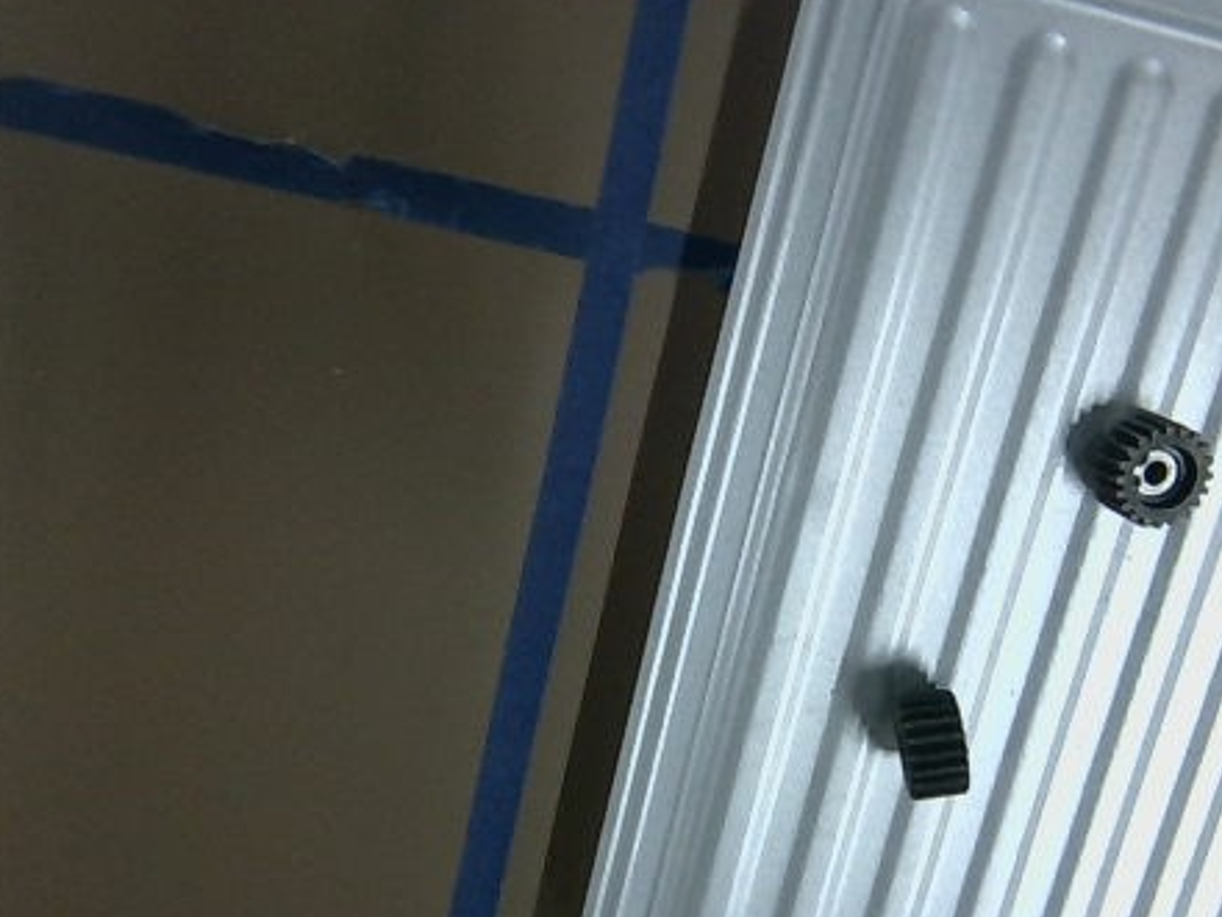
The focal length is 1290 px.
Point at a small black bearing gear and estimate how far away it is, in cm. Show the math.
Position in the image: (1145, 465)
Opposite edges: (1078, 437), (1202, 493)
Size in the image = sqrt((1202 - 1078)^2 + (493 - 437)^2) = 136 px
Physical size: about 2.6 cm
Depth = focal length * physical size / size in the image = 1290 * 2.6 / 136 = 24.7 cm
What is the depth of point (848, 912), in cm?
28.7
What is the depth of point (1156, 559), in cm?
27.1
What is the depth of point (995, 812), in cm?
28.3
